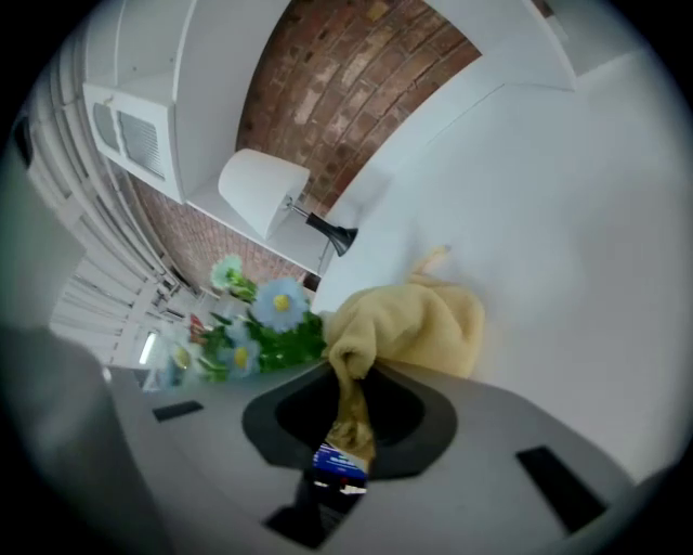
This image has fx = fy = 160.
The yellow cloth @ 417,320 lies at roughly eleven centimetres from the camera.
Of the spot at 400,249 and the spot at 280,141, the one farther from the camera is the spot at 280,141.
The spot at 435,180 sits twenty-four centimetres from the camera.
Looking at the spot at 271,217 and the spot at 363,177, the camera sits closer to the spot at 271,217.
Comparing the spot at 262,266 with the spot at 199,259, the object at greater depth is the spot at 199,259.
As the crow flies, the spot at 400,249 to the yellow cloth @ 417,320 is fifteen centimetres.
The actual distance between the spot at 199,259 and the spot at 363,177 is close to one hundred ninety-nine centimetres.
